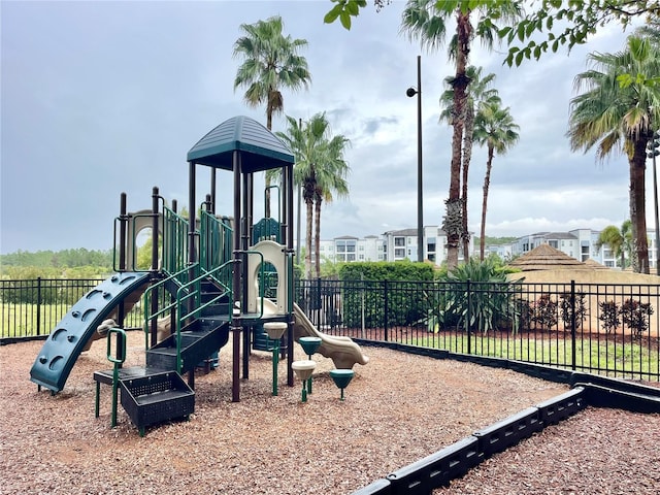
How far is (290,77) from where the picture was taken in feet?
68.2

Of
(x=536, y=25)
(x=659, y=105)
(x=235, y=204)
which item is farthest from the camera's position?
(x=659, y=105)

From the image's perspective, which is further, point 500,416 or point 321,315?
point 321,315

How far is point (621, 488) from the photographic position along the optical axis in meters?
3.52

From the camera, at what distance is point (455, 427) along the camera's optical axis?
190 inches

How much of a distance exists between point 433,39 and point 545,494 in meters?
15.3

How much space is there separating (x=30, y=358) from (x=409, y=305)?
9.30m

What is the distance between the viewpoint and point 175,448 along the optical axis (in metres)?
4.24

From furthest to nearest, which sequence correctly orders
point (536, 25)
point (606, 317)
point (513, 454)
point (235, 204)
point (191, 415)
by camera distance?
1. point (606, 317)
2. point (235, 204)
3. point (191, 415)
4. point (513, 454)
5. point (536, 25)

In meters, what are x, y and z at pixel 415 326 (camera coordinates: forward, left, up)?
(13.72, -2.49, -2.31)

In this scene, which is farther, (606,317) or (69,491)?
(606,317)

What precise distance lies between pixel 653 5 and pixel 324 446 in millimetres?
4118

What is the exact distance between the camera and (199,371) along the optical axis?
7.70 metres

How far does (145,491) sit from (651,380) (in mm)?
7555

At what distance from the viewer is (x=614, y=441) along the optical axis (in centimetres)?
450

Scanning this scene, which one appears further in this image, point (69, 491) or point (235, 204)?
point (235, 204)

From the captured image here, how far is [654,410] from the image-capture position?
5.32 m

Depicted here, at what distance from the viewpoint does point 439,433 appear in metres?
4.62

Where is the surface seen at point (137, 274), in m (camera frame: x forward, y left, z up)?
(6.90, 2.83, -0.40)

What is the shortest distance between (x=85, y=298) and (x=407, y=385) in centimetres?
486

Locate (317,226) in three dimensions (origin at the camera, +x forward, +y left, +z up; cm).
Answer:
(2755, 76, 124)

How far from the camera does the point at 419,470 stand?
322 centimetres

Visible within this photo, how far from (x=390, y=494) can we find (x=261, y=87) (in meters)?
19.9
